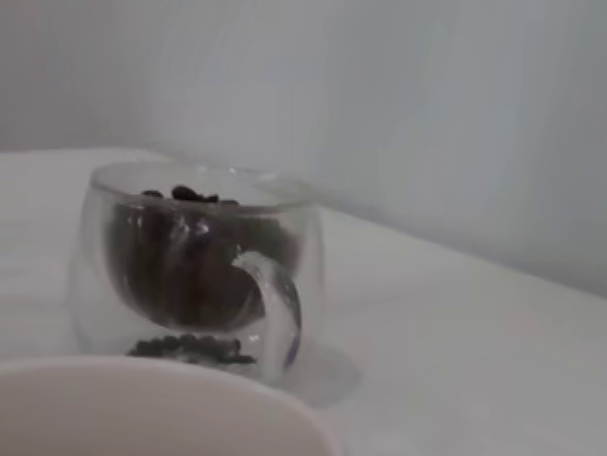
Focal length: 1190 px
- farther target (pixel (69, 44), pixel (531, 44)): pixel (69, 44)
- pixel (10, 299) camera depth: 61 cm
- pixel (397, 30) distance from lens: 79 cm
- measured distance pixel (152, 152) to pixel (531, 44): 41 cm
